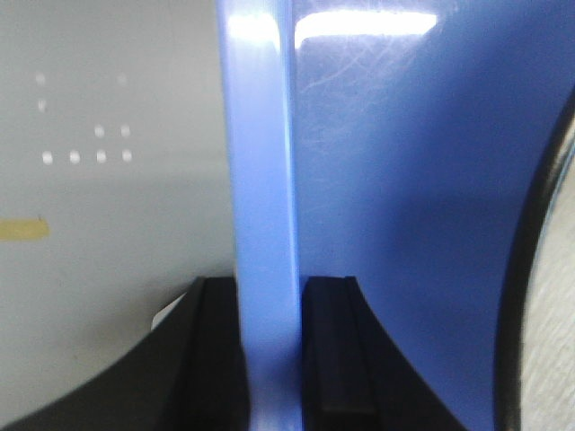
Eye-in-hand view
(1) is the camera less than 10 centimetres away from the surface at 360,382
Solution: Yes
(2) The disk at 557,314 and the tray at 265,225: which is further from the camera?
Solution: The disk
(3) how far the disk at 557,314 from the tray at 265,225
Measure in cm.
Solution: 11.4 centimetres
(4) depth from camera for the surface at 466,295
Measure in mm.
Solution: 154 millimetres
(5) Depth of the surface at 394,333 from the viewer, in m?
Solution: 0.154 metres
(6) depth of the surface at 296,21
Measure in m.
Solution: 0.130 metres
